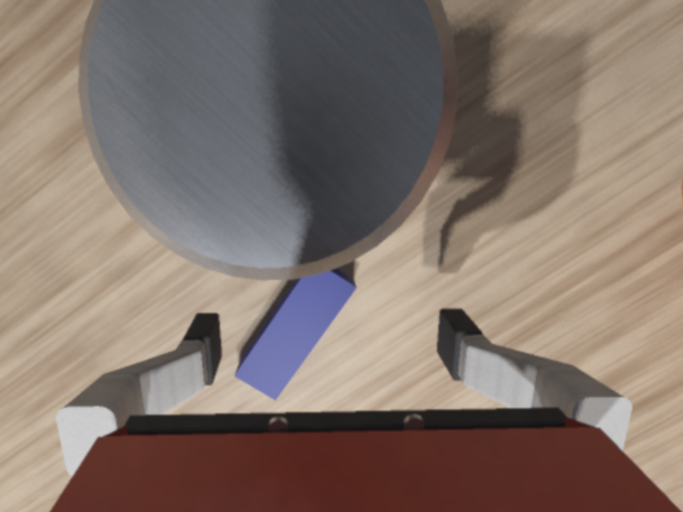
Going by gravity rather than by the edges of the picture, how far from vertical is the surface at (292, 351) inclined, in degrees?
90°
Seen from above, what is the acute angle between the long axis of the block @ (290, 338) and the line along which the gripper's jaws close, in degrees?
56°
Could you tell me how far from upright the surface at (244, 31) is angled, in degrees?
90°
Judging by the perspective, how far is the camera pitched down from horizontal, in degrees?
74°
